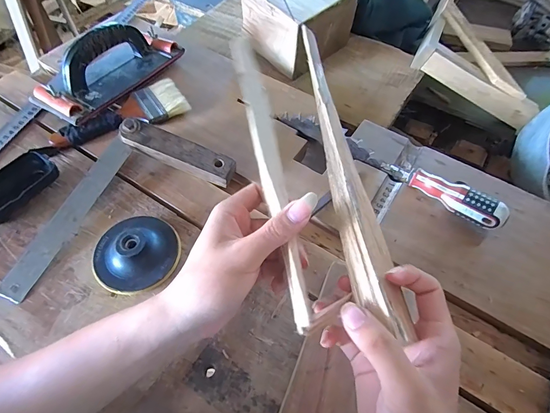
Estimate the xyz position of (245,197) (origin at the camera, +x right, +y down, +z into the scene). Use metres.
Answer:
(-0.025, -0.008, 0.280)

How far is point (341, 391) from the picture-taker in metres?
0.273

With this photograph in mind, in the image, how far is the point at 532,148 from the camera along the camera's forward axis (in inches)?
19.43

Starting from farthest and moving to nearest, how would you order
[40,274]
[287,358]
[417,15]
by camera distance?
[417,15] → [40,274] → [287,358]

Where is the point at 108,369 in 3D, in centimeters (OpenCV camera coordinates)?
(-11.6, 11.4, 23.3)

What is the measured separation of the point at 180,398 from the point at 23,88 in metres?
0.537

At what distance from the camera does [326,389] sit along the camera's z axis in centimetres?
27.4

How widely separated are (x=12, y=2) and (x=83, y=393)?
1.382 meters

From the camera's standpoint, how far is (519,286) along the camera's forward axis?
1.202 ft

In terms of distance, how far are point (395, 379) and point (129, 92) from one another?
0.502 meters

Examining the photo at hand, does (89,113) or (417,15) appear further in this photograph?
(417,15)

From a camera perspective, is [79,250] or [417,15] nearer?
[79,250]

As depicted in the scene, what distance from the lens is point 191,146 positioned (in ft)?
1.381

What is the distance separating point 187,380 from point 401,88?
558 millimetres

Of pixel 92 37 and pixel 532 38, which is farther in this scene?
pixel 532 38

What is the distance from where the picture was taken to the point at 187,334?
23.7 cm

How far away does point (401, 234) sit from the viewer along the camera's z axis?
400 millimetres

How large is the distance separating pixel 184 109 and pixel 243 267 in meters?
0.339

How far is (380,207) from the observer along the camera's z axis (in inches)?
16.71

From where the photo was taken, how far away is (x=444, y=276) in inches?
14.46

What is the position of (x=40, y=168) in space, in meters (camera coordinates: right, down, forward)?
(-0.294, -0.047, 0.417)

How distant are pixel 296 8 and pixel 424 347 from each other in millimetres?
513

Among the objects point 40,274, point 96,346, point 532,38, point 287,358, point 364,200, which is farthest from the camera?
point 532,38
